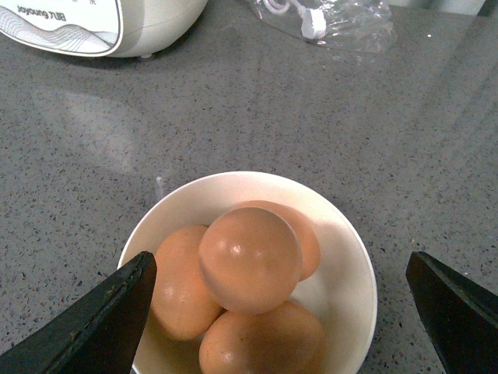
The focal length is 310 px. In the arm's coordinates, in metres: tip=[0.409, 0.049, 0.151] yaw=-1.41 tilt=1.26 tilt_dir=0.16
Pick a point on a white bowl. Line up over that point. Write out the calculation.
White bowl: pixel (349, 256)
Going straight down, the gripper lands at: (270, 279)
Gap right in the image ≈ 0.044 m
Gap up in the image ≈ 0.029 m
Image right, in the arm's axes = (cos(yaw), sin(yaw)) = (cos(-1.41), sin(-1.41)) = (0.160, -0.987)
Image up, in the arm's axes = (-sin(yaw), cos(yaw)) = (0.987, 0.160)
Move = gap right * image right + gap up * image up = 0.044 * (0.160, -0.987) + 0.029 * (0.987, 0.160) = (0.036, -0.039) m
New position = tip + move = (0.409, 0.049) + (0.036, -0.039) = (0.445, 0.010) m
Distance to move = sqrt(0.036^2 + (-0.039)^2) = 0.053 m
Lined up to begin with (within 0.02 m)? 0.053 >= 0.02, so no
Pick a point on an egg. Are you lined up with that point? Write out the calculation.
Egg: pixel (250, 259)
Going straight down, the gripper lands at: (270, 279)
Gap right in the image ≈ -0.007 m
Gap up in the image ≈ 0.005 m
Image right, in the arm's axes = (cos(yaw), sin(yaw)) = (cos(-1.41), sin(-1.41)) = (0.160, -0.987)
Image up, in the arm's axes = (-sin(yaw), cos(yaw)) = (0.987, 0.160)
Move = gap right * image right + gap up * image up = -0.007 * (0.160, -0.987) + 0.005 * (0.987, 0.160) = (0.004, 0.008) m
New position = tip + move = (0.409, 0.049) + (0.004, 0.008) = (0.413, 0.057) m
Distance to move = sqrt(0.004^2 + 0.008^2) = 0.009 m
Lined up (within 0.02 m)? 0.009 < 0.02, so yes
